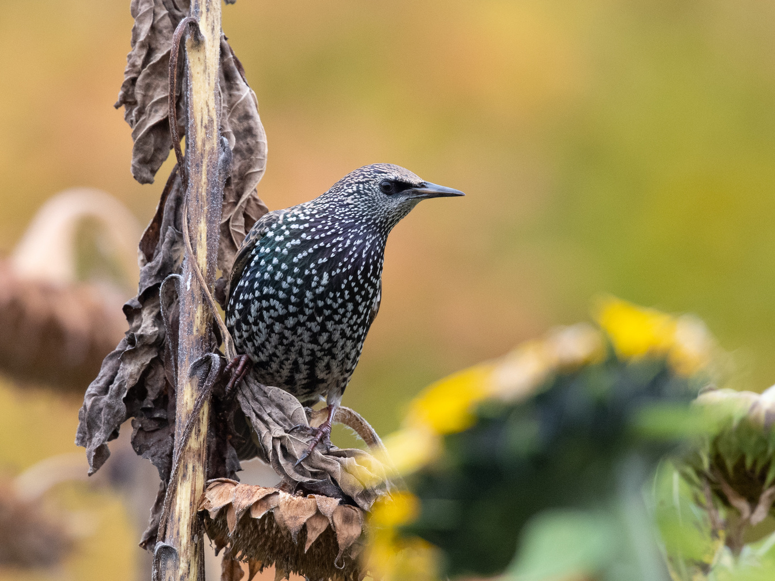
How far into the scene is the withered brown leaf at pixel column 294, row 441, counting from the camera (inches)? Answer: 26.9 in.
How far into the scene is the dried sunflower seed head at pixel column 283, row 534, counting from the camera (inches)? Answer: 24.6 in.
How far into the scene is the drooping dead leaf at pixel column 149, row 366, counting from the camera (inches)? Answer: 28.5 in.
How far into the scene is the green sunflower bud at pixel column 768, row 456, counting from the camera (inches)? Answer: 25.6 in.
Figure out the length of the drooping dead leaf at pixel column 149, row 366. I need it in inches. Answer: 7.7 in.
